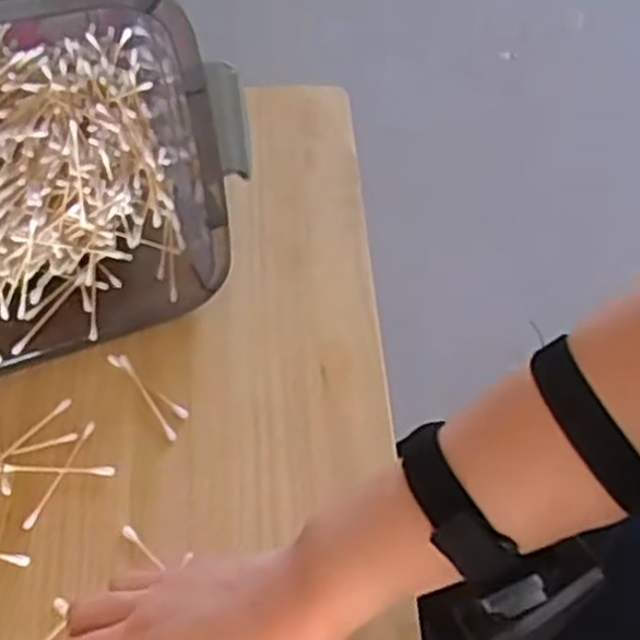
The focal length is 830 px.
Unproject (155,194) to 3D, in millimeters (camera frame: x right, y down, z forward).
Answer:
(-116, -90, 586)

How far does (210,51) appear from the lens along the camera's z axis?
2.80 metres

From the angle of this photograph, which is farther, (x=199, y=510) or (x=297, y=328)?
(x=297, y=328)

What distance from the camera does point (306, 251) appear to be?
631 millimetres

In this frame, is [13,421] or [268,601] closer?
[268,601]

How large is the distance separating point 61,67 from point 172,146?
0.10 metres

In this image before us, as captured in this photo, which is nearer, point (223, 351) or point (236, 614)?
point (236, 614)

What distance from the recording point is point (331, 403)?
1.801ft

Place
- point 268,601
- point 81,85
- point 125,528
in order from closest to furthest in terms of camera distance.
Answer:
1. point 268,601
2. point 125,528
3. point 81,85

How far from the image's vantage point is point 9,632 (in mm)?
475

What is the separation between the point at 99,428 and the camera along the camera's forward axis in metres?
0.54

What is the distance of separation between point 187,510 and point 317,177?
0.963 feet

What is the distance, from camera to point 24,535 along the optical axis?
50.3 centimetres

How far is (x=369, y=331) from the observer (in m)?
0.57

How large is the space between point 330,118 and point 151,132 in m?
0.19

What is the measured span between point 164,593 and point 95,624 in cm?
3.8

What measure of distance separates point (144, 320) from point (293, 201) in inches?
6.24

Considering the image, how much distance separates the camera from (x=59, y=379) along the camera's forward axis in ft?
1.81

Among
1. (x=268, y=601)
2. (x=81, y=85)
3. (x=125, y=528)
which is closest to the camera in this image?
(x=268, y=601)

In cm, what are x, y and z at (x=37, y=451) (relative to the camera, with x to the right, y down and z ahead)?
(-17.2, 7.8, 53.0)

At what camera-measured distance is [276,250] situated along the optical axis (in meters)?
0.63

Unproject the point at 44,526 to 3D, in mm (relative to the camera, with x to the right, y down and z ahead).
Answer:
(-159, 118, 506)

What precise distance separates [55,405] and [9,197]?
0.14 m
